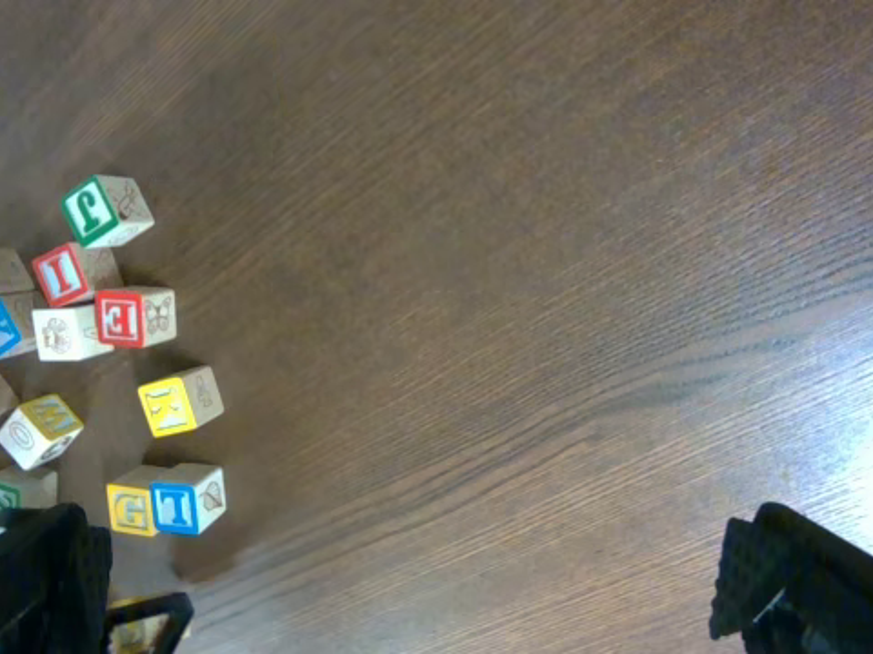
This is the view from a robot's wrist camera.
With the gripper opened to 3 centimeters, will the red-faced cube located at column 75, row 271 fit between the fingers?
nope
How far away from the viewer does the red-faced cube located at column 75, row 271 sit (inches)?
12.9 inches
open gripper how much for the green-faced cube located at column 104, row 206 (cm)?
4.1 centimeters
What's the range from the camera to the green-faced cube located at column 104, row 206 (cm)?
31.5 centimeters
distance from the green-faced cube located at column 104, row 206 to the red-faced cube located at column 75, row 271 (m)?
0.043 meters
